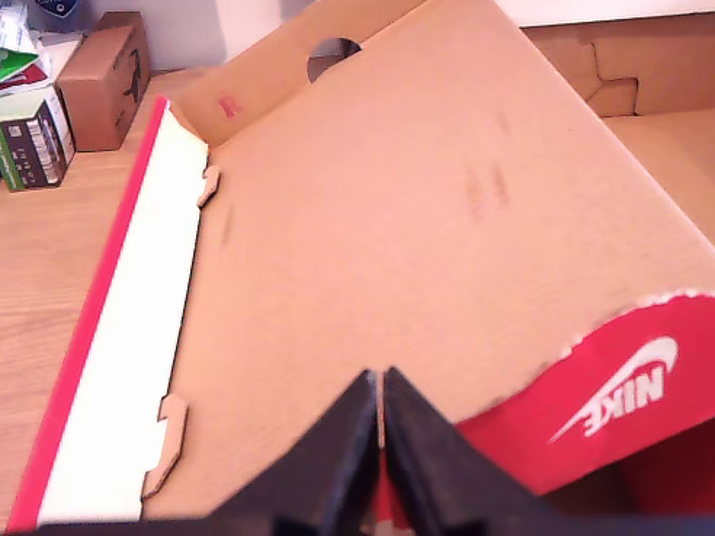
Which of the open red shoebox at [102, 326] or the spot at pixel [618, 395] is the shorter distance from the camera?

The spot at pixel [618, 395], by the look of it.

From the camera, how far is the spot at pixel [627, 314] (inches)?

4.7 in or so.

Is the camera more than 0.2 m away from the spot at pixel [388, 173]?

Yep.

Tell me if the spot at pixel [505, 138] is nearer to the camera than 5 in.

Nope.

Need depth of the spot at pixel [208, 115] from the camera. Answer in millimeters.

Maybe 440 mm.

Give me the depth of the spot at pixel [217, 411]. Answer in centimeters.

The spot at pixel [217, 411] sits about 24.6 cm away.

